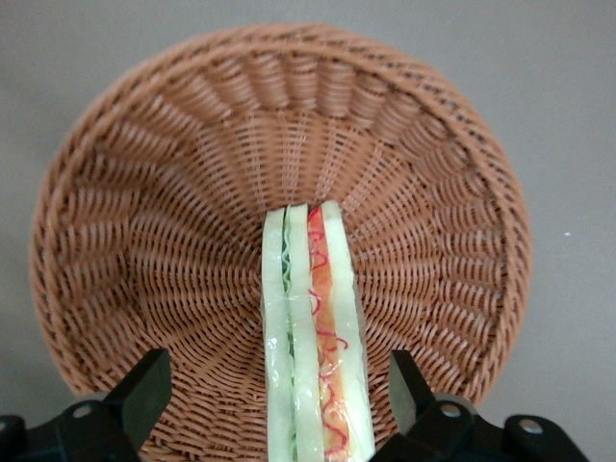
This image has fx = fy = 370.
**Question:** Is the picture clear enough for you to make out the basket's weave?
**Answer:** Yes, the weave is easy to make out, although the image is a little soft.

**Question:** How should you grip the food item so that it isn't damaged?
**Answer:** Close the jaws gently on its sides, since it looks soft and could easily be squashed.

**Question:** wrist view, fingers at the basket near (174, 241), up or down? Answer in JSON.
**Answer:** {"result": "up"}

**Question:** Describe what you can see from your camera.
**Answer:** A round, woven brown basket sits on a plain grey surface. Inside it is what looks like a wrapped sandwich with pale bread, a strip of green and a red and orange filling. Two dark gripper jaws reach in from the bottom corners, one on each side of the food.

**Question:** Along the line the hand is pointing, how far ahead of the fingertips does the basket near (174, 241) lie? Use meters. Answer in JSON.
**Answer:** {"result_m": 0.097}

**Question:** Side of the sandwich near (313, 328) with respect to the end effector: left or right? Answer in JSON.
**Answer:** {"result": "right"}

